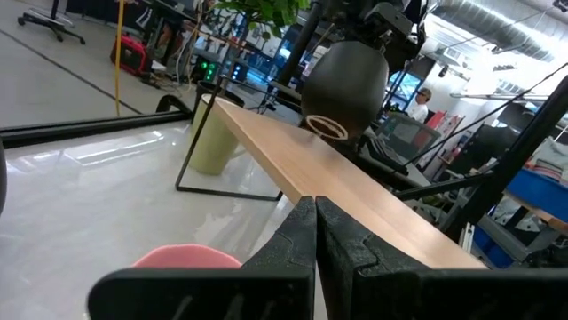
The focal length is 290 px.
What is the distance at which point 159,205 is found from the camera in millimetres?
384

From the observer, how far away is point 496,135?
13.741ft

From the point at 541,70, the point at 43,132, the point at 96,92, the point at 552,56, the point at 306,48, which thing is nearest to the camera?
the point at 43,132

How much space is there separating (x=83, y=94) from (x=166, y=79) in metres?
1.35

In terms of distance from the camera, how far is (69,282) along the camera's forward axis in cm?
24.0

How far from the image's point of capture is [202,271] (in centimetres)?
3.6

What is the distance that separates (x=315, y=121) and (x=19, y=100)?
2.62 metres

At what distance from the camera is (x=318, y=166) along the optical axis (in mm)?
335

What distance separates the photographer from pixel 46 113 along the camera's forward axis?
2092mm

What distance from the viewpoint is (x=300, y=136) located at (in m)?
0.44

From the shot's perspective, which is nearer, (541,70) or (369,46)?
(369,46)

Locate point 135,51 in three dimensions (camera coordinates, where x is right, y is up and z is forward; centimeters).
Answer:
(-187.1, 138.1, 353.0)

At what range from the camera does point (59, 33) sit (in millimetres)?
3708

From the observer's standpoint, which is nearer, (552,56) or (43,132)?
(43,132)

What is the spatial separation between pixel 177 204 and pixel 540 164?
156.94 inches

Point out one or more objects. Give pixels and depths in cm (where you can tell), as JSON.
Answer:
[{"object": "board", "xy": [355, 181]}, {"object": "black mug", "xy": [345, 84], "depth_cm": 40.0}]

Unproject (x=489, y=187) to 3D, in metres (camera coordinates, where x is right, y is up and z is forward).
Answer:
(0.479, -0.057, 0.671)

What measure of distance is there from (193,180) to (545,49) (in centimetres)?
489.9
